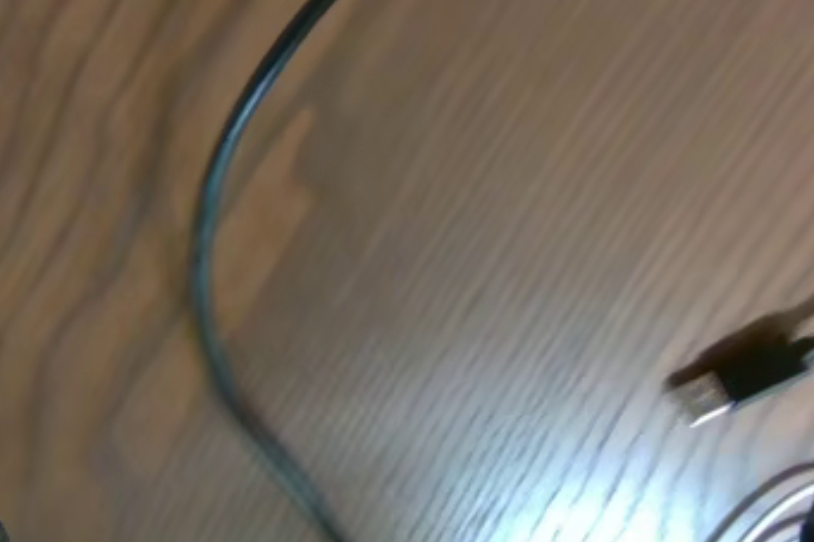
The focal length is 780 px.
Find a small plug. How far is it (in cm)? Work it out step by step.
Position in the image: (753, 361)
Opposite edges: (677, 399), (794, 340)
Size in pixels = √((794 - 677)² + (399 - 340)²) = 131 px
True size ≈ 4.2 cm
Distance = focal length · true size / size in pixels = 780 · 4.2 / 131 = 25.0 cm
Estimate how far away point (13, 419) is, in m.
0.227
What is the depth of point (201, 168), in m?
0.219
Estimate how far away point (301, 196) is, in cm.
22.3
